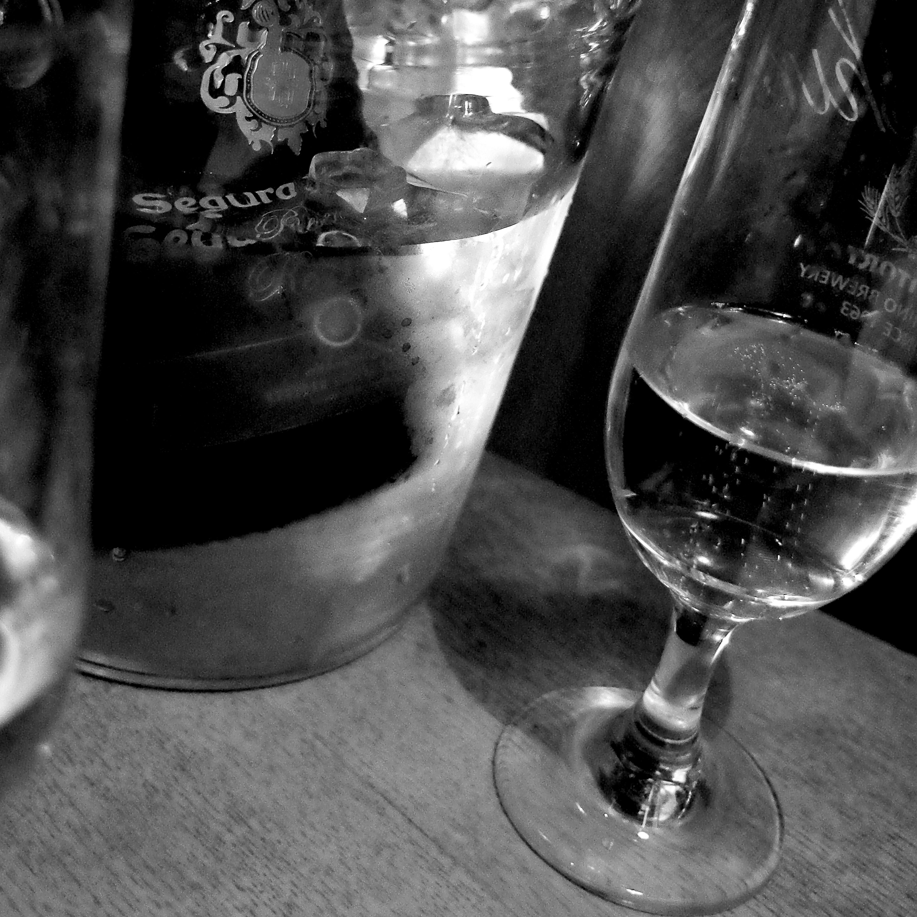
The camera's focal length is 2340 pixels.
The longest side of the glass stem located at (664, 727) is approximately 48 mm.
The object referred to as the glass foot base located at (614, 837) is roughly 65 mm long.
